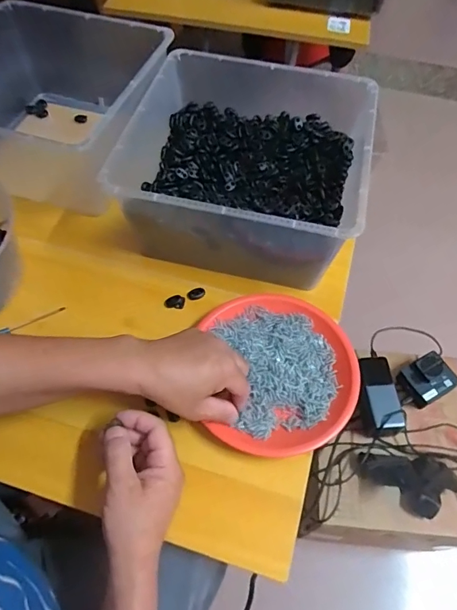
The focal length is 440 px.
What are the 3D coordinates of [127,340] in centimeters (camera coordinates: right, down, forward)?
(-9.7, 3.4, 41.7)

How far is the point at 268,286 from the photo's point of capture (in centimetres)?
57.6

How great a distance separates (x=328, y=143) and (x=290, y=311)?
0.262 m

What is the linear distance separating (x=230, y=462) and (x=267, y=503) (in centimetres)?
5.6

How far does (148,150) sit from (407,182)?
93.9 centimetres

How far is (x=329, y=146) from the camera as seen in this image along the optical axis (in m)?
0.625

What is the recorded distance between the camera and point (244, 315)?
54.0cm

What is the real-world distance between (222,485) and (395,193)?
3.474ft

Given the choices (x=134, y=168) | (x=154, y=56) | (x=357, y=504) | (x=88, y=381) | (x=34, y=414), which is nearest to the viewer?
(x=88, y=381)

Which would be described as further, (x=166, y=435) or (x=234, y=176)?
(x=234, y=176)

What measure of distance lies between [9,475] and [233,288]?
1.090ft

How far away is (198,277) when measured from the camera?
1.897 ft

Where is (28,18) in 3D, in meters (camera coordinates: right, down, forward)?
(-0.317, -0.455, 0.695)

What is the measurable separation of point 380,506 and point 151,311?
481mm

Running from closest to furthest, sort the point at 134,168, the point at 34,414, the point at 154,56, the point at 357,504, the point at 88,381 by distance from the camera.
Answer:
1. the point at 88,381
2. the point at 34,414
3. the point at 134,168
4. the point at 154,56
5. the point at 357,504

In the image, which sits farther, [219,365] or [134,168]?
[134,168]

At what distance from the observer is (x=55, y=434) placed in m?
0.472

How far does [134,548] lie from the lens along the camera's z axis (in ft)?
1.192

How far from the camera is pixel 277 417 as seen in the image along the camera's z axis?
49.0 centimetres

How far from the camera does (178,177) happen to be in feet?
2.071

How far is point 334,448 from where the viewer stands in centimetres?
72.7

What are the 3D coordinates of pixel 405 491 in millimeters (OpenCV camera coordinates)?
(265, 280, 654)
